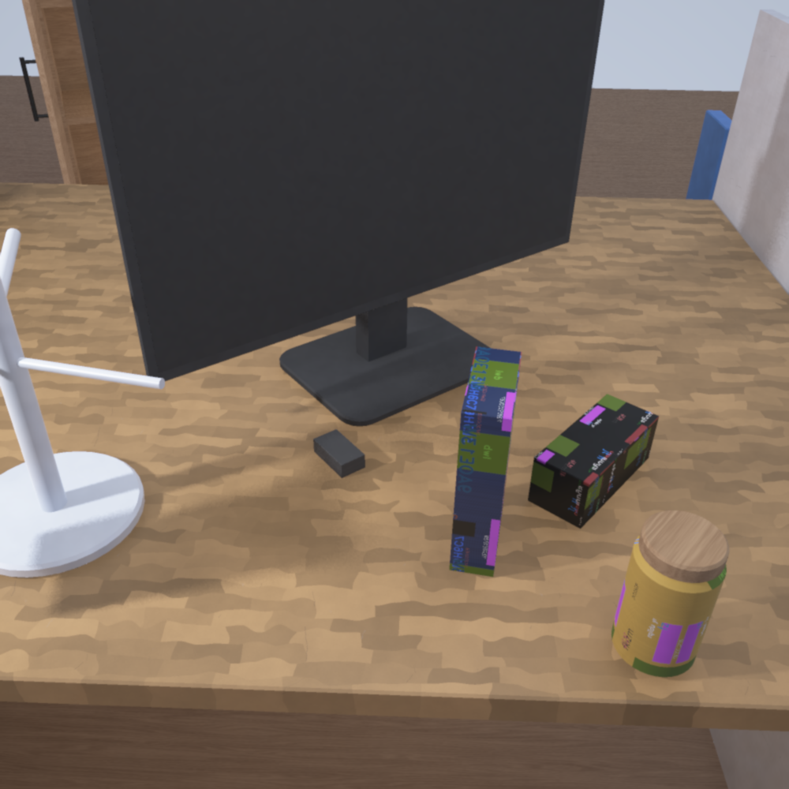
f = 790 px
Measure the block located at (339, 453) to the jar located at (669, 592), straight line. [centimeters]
34.2 centimeters
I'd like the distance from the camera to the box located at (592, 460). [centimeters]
70.2 centimeters
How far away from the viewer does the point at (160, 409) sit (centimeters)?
84.8 centimeters
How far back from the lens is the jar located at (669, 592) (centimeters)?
52.8 centimeters
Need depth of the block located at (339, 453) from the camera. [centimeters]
76.4 centimeters
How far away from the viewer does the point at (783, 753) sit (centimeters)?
106.7 centimeters
